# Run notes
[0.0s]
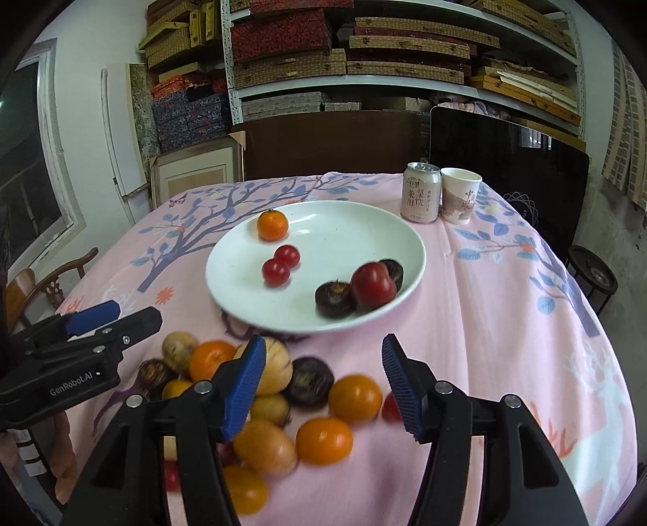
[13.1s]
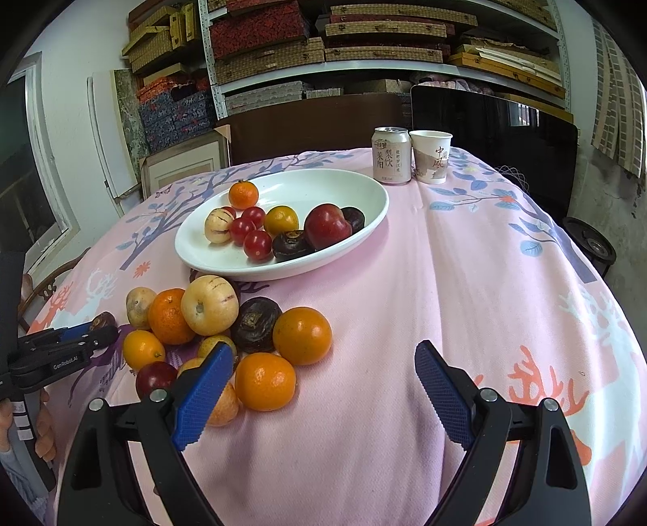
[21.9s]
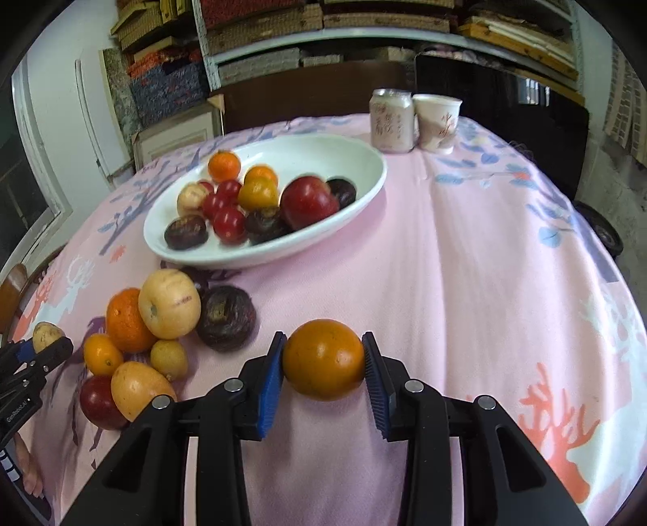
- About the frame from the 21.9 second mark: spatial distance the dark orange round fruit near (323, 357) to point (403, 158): 30.4 cm.
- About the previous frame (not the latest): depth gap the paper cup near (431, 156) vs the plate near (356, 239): 13.2 cm.
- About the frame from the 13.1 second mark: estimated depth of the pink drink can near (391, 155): 34.3 cm.
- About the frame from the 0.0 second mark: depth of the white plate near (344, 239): 34.7 cm.
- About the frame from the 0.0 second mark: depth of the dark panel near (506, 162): 81.3 cm.
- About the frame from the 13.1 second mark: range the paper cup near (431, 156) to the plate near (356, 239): 25.0 cm.
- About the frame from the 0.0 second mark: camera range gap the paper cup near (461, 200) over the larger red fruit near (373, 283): 13.8 cm.
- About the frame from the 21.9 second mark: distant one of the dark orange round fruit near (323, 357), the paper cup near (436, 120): The paper cup.
